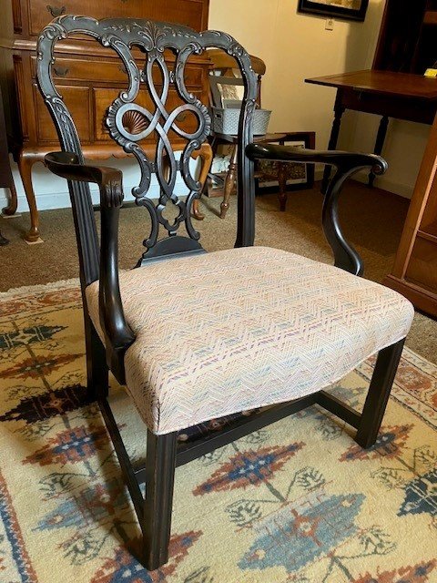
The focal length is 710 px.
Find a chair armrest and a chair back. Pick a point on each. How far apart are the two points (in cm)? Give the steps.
Chair armrest: pixel (106, 250), depth ≈ 118.9 cm
Chair back: pixel (150, 124), depth ≈ 144.3 cm
Gap across the image ≈ 27.4 cm
Depth gap = 144.3 - 118.9 = 25.4 cm
Distance = sqrt(gap across the image^2 + depth gap^2) = sqrt(27.4^2 + 25.4^2) = 37.4 cm
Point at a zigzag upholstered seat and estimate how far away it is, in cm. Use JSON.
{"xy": [245, 332], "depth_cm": 121.1}
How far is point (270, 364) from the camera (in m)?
1.186
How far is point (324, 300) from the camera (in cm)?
132.8
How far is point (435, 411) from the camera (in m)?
1.729
